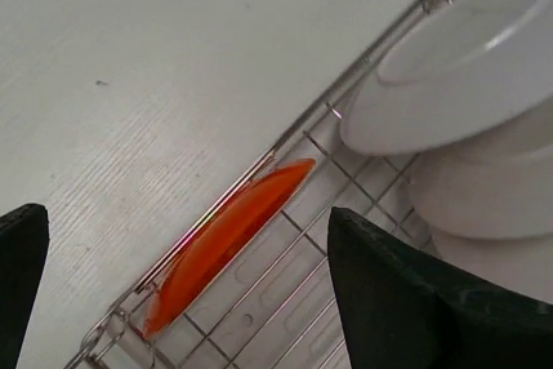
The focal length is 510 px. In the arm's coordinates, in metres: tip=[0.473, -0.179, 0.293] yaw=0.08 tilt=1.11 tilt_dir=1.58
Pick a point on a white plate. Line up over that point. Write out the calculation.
White plate: at (494, 53)
Where the gripper would land: (155, 255)
Error right in the picture ≈ 0.177 m
Error up in the picture ≈ 0.101 m
Picture right, in the arm's axes = (cos(yaw), sin(yaw)) = (cos(0.08), sin(0.08)) = (0.997, 0.080)
Picture up, in the arm's axes = (-sin(yaw), cos(yaw)) = (-0.080, 0.997)
Move = error right × picture right + error up × picture up = 0.177 × (0.997, 0.080) + 0.101 × (-0.080, 0.997) = (0.168, 0.115) m
Target = tip + move = (0.473, -0.179) + (0.168, 0.115) = (0.641, -0.064) m
Distance to move = √(0.168² + 0.115²) = 0.204 m
Lined up before moving (within 0.02 m)? 0.204 ≥ 0.02, so no
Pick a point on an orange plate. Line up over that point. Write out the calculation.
Orange plate: at (245, 213)
Where the gripper would land: (155, 255)
Error right in the picture ≈ 0.042 m
Error up in the picture ≈ 0.016 m
Picture right, in the arm's axes = (cos(yaw), sin(yaw)) = (cos(0.08), sin(0.08)) = (0.997, 0.080)
Picture up, in the arm's axes = (-sin(yaw), cos(yaw)) = (-0.080, 0.997)
Move = error right × picture right + error up × picture up = 0.042 × (0.997, 0.080) + 0.016 × (-0.080, 0.997) = (0.041, 0.019) m
Target = tip + move = (0.473, -0.179) + (0.041, 0.019) = (0.514, -0.160) m
Distance to move = √(0.041² + 0.019²) = 0.045 m
Lined up before moving (within 0.02 m)? 0.045 ≥ 0.02, so no
